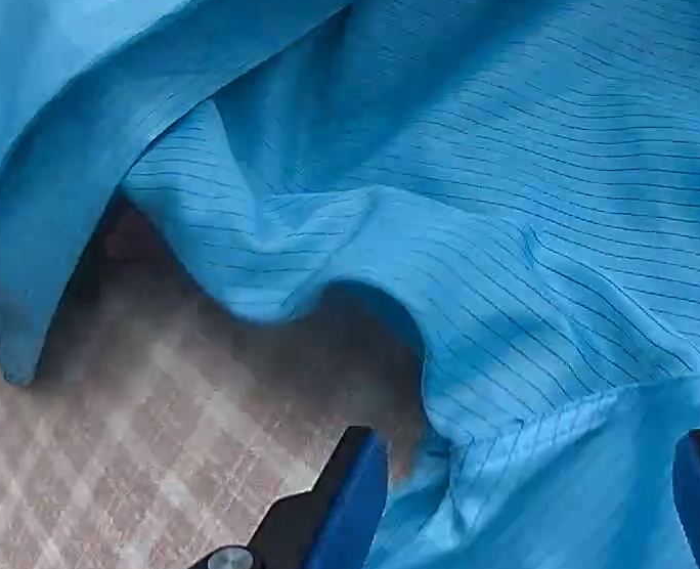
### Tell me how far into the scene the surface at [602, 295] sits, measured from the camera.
16.6 cm

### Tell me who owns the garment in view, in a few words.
Can't tell from the photo.

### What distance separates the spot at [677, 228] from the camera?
18.5 cm

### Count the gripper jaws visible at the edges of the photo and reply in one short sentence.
There are two gripper jaws visible.

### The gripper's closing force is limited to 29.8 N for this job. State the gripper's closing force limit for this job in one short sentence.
The closing force limit is 29.8 N.

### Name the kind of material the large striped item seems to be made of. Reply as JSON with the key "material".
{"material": "fabric"}

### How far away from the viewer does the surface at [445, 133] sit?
23.6 cm

